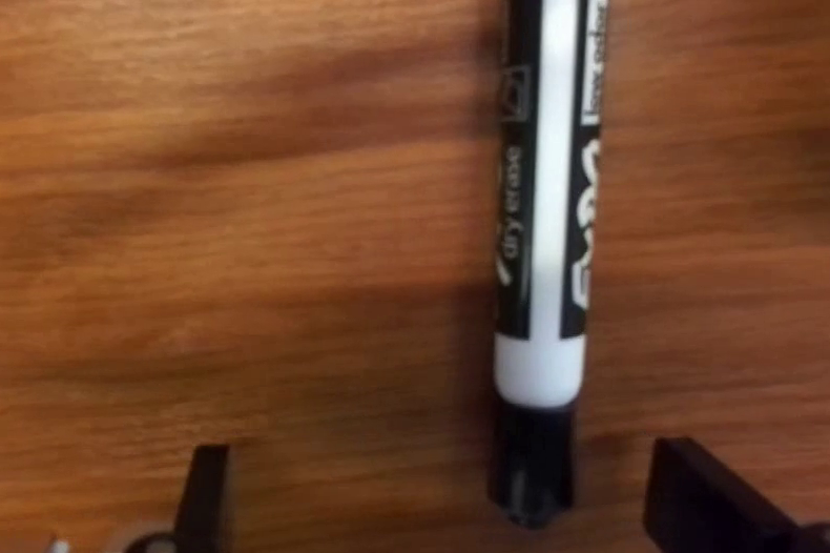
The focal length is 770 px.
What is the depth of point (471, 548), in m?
0.17
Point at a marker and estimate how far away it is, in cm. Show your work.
Pixel: (545, 324)
Edge pixels: (496, 259), (589, 265)
Apparent size = sqrt((589 - 496)^2 + (265 - 259)^2) = 93 px
Real size ≈ 1.7 cm
Distance from the camera = focal length * real size / apparent size = 770 * 1.7 / 93 = 14.1 cm
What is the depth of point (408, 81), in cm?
14.5
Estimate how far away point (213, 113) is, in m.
0.15
